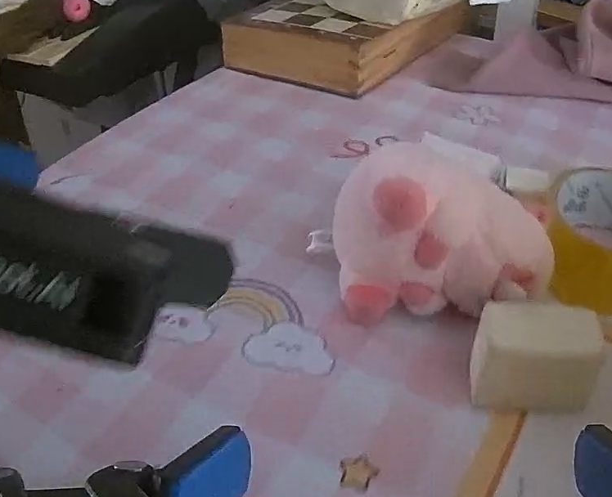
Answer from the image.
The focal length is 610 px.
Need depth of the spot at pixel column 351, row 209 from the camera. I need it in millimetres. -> 292 mm or so.
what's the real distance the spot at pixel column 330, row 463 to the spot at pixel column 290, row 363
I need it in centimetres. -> Approximately 5.7 cm.
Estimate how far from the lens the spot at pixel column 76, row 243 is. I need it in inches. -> 3.5 in.
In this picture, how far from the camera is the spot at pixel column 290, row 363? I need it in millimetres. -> 281 mm.
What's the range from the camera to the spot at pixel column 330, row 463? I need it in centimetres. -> 23.9 cm or so.
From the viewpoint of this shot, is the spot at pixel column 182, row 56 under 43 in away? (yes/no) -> Yes.
